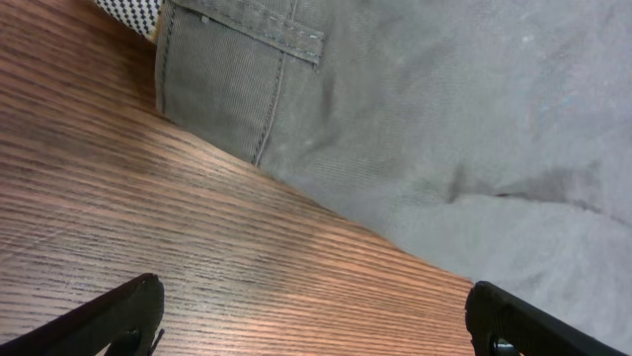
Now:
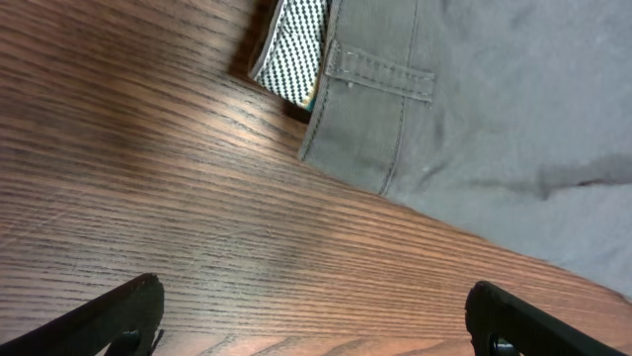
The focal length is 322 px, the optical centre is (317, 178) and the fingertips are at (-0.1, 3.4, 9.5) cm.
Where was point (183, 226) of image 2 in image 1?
[178, 248]
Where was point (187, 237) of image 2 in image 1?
[181, 259]
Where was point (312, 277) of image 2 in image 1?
[300, 301]
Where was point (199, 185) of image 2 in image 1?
[197, 209]
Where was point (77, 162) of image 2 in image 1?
[81, 182]
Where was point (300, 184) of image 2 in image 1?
[294, 212]
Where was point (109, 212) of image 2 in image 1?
[107, 231]
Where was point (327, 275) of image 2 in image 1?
[314, 300]
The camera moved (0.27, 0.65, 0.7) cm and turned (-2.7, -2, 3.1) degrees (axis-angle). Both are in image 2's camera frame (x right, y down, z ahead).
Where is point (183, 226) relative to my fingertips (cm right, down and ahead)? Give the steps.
In image 1: (178, 248)
Lens distortion: small
Corrected for the turn = (178, 248) rotated by (2.7, 2, -3.1) degrees = (196, 238)
Disparity in x = 196 - 183 = 13 px
Pixels from centre = 196 - 317 = -121 px
Depth = (focal length * move right - pixels from centre * move ahead) / disparity = (322 * 0.27 - (-121) * 0.7) / 13 = (86.94 - (-84.7)) / 13 = 171.64 / 13 = 13.2 cm
Right of the camera = (x - centre x) * depth / focal length = (183 - 317) * 13.2 / 322 = -5.5 cm
Down from the camera = (y - centre y) * depth / focal length = (226 - 178) * 13.2 / 322 = 2.0 cm
From the fingertips = (right, down, depth) - fingertips = (-5.5, 2.0, 13.2) - (-0.1, 3.4, 9.5) = (-5.4, -1.4, 3.7) cm
Between the fingers? no
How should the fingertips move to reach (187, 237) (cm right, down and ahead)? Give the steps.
In image 1: (181, 259)
Lens distortion: small
Corrected for the turn = (181, 259) rotated by (2.7, 2, -3.1) degrees = (199, 249)
Disparity in x = 199 - 187 = 12 px
Pixels from centre = 199 - 317 = -118 px
Depth = (focal length * move right - pixels from centre * move ahead) / disparity = (322 * 0.27 - (-118) * 0.7) / 12 = (86.94 - (-82.6)) / 12 = 169.54 / 12 = 14.1 cm
Right of the camera = (x - centre x) * depth / focal length = (187 - 317) * 14.1 / 322 = -5.7 cm
Down from the camera = (y - centre y) * depth / focal length = (237 - 178) * 14.1 / 322 = 2.6 cm
From the fingertips = (right, down, depth) - fingertips = (-5.7, 2.6, 14.1) - (-0.1, 3.4, 9.5) = (-5.6, -0.8, 4.6) cm
Between the fingers? no
